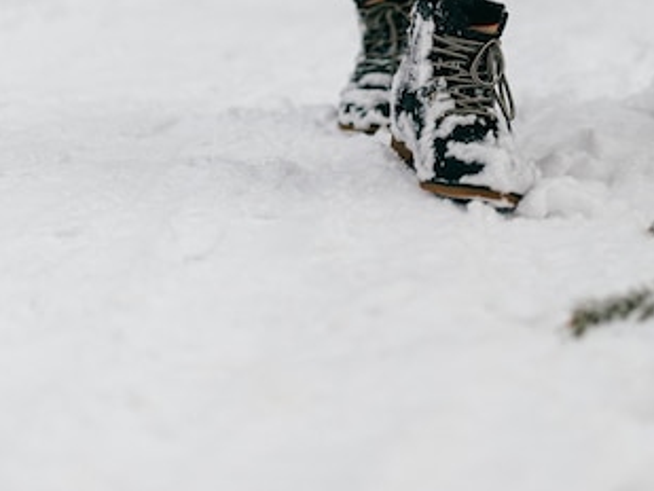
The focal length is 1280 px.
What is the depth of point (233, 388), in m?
1.058
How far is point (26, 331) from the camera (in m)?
1.135
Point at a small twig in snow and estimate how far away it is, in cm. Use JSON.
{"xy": [623, 307], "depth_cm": 115.4}
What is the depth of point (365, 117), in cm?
184.2
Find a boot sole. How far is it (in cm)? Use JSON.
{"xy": [460, 189], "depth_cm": 145.6}
